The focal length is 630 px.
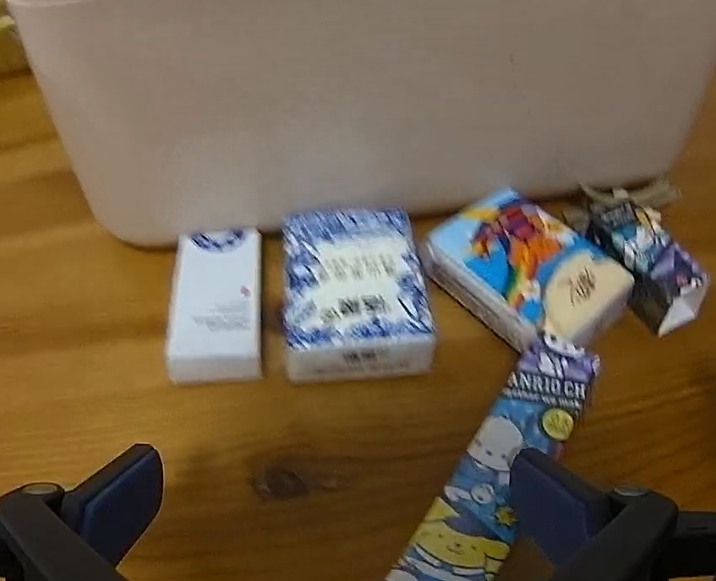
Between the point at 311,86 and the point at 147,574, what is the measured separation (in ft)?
0.521

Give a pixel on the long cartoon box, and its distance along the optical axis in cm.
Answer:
[494,480], 16.3 cm

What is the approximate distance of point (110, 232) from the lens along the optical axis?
24.7cm

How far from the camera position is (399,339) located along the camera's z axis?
198 mm

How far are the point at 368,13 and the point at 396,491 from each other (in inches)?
5.67

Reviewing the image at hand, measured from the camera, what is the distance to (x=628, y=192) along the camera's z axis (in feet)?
0.893

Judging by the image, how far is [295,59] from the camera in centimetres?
18.5

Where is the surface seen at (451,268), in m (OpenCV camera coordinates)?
(0.033, -0.008, 0.222)

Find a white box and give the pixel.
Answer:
(215, 303)

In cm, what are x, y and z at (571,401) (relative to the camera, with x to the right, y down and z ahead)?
(6.4, 3.3, 17.9)

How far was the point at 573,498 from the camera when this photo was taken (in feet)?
0.360

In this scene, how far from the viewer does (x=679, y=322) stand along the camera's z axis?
224 mm

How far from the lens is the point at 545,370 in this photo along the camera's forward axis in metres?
0.186

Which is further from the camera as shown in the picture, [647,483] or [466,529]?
[647,483]

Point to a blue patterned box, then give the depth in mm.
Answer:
[357, 295], 208 mm

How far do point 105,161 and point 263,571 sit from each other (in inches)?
5.78

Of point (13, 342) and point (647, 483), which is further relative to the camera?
point (13, 342)

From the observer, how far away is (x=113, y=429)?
199mm

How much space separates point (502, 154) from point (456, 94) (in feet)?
0.126

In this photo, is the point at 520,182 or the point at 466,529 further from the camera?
the point at 520,182
